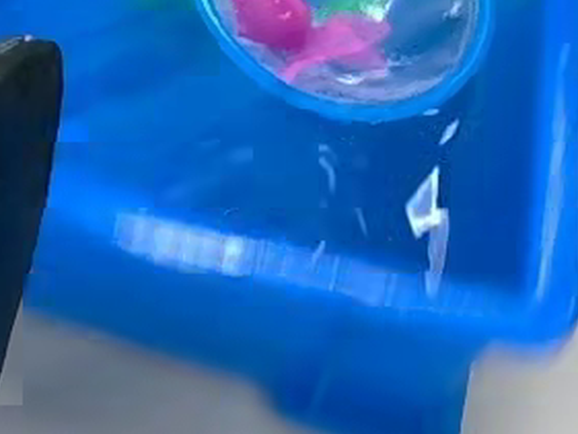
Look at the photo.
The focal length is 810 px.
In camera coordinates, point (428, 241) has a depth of 0.225 m.
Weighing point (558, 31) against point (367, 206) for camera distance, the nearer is point (558, 31).
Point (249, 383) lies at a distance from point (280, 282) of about 0.071 m.
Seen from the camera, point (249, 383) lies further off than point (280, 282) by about 0.063 m.
